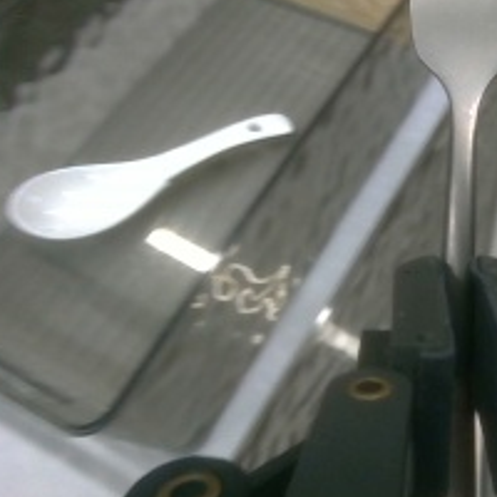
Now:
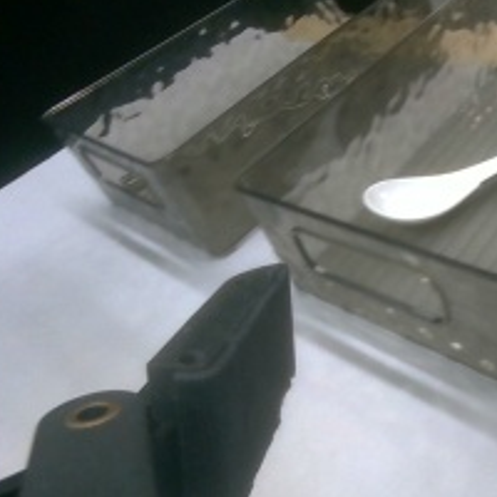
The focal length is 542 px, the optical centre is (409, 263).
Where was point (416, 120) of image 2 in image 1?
[101, 73]
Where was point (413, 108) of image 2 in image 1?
[92, 59]
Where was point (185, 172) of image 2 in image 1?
out of view
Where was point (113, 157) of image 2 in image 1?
out of view
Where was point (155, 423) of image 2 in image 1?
on the gripper
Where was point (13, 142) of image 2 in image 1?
out of view
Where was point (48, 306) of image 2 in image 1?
out of view
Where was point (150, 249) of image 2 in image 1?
out of view
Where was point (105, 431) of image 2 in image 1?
on the gripper
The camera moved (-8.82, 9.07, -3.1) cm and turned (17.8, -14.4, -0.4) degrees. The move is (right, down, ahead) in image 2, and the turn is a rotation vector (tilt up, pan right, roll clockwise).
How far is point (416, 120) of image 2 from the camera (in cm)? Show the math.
In image 1: (101, 73)
Lens distortion: small
With the camera's turn undone = (101, 73) rotated by (-17.8, 14.4, 0.4) degrees = (274, 257)
Shift in x = 274 - 416 = -142 px
Pixels from centre = 274 - 409 = -135 px
Depth = (focal length * move right - pixels from centre * move ahead) / shift = (542 * (-8.82) - (-135) * (-3.1)) / (-142) = (-4780.44 - 418.5) / (-142) = -5198.94 / (-142) = 36.6 cm
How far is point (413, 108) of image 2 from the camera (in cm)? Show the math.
In image 1: (92, 59)
Lens distortion: small
With the camera's turn undone = (92, 59) rotated by (-17.8, 14.4, 0.4) degrees = (268, 246)
Shift in x = 268 - 413 = -145 px
Pixels from centre = 268 - 409 = -141 px
Depth = (focal length * move right - pixels from centre * move ahead) / shift = (542 * (-8.82) - (-141) * (-3.1)) / (-145) = (-4780.44 - 437.1) / (-145) = -5217.54 / (-145) = 36.0 cm
